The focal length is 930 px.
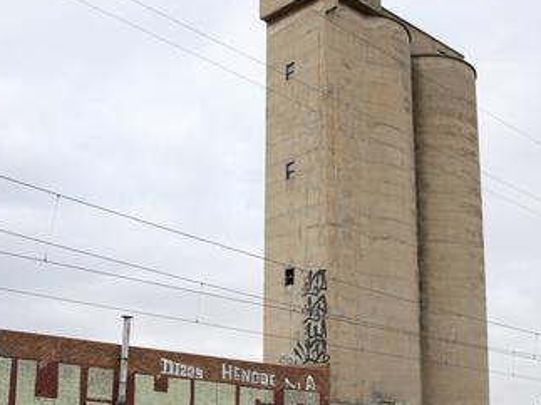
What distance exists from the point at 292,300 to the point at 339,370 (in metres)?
4.93

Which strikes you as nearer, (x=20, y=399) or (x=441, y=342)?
(x=20, y=399)

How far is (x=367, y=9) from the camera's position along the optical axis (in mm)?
60791

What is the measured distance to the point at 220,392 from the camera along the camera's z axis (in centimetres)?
4204

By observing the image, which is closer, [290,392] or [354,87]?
[290,392]

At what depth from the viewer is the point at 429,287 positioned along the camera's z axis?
62517 mm

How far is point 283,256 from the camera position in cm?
5551

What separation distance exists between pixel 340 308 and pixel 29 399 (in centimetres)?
2227

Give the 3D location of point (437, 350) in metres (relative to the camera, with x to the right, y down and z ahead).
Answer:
(10.97, 9.72, 61.25)

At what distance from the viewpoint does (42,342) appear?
3554 centimetres

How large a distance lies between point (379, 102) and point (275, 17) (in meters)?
8.90

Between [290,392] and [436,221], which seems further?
[436,221]

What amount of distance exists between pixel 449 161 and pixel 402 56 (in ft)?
27.1

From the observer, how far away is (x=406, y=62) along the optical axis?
62846mm

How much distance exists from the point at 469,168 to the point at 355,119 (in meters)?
13.1

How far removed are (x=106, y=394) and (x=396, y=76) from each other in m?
32.5

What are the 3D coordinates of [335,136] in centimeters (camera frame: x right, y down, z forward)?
(386, -391, 5548)

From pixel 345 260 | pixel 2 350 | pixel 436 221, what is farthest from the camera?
pixel 436 221

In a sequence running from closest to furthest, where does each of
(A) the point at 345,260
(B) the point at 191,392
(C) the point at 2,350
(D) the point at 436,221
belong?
1. (C) the point at 2,350
2. (B) the point at 191,392
3. (A) the point at 345,260
4. (D) the point at 436,221

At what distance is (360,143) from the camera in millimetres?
57077

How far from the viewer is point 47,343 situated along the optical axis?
3567 cm

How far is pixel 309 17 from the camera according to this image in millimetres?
58376

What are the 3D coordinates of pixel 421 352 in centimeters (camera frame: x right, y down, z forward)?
(985, 981, 6107)
